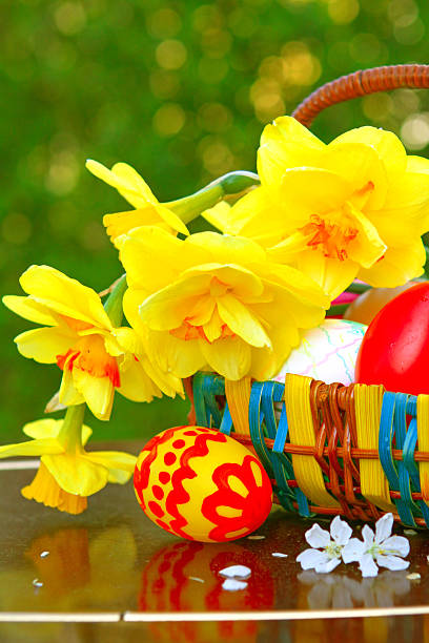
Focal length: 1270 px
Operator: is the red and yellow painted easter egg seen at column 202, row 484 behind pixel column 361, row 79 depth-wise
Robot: no
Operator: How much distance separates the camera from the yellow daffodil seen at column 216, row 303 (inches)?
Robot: around 20.1 inches
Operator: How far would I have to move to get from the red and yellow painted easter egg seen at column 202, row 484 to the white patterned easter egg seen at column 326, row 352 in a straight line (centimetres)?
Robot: around 8.1 centimetres
